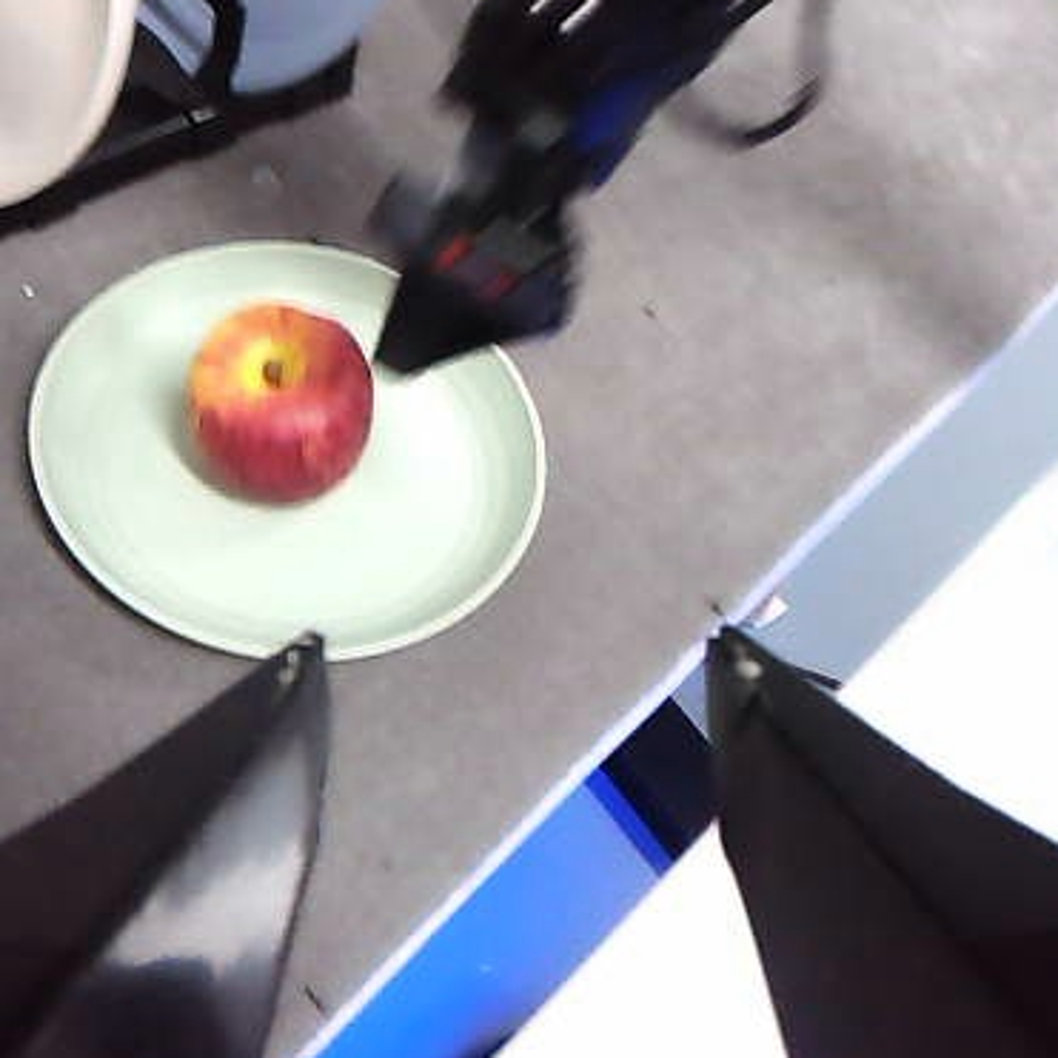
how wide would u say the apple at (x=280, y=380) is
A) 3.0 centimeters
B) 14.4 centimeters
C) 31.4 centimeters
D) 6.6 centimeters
D) 6.6 centimeters
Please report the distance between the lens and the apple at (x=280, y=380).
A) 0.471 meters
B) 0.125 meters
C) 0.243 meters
A) 0.471 meters
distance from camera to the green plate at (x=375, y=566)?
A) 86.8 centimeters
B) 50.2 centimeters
B) 50.2 centimeters
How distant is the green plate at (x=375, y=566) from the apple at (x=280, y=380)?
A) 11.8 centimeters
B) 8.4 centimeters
B) 8.4 centimeters
